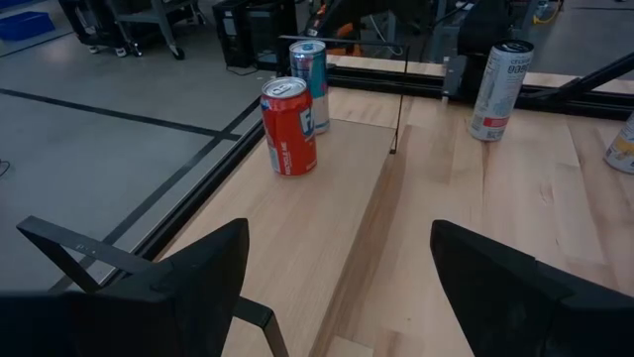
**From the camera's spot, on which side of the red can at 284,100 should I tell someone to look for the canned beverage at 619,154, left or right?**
right

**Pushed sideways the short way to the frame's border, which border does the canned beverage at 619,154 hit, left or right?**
right

